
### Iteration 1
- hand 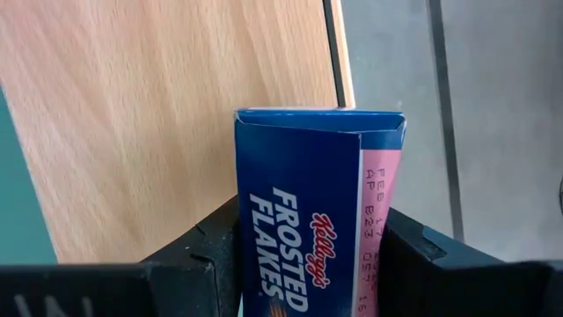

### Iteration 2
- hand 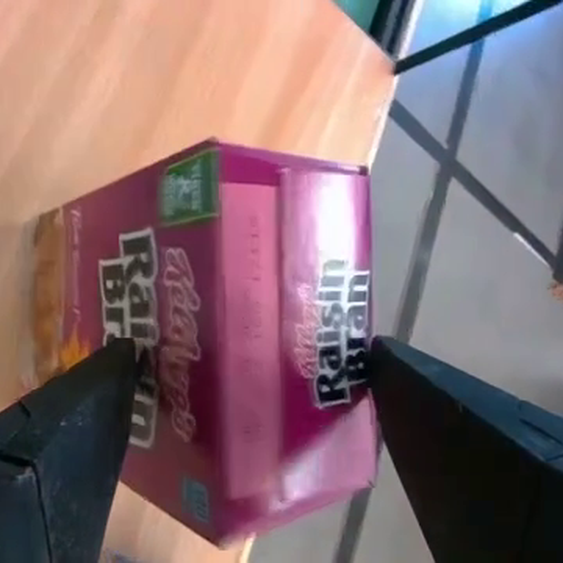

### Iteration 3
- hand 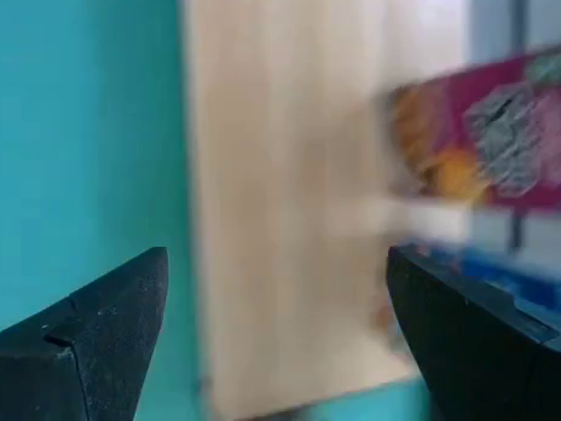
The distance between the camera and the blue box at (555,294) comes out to 15.6 cm.
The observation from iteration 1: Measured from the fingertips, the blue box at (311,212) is 3.9 cm away.
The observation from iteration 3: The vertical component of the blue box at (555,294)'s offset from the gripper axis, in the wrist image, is 3.3 cm down.
